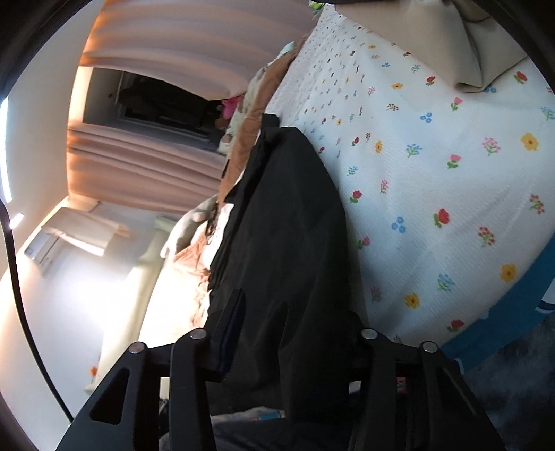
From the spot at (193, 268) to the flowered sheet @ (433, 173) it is 1.291 meters.
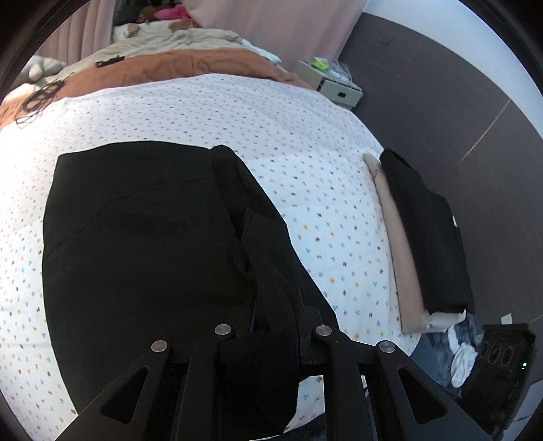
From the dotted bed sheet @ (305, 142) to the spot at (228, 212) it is 0.308 meters.
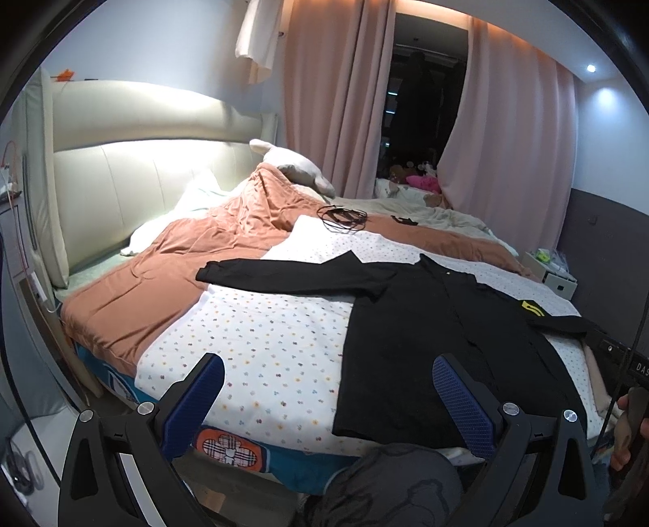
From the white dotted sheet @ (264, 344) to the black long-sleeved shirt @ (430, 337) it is 0.326 meters.
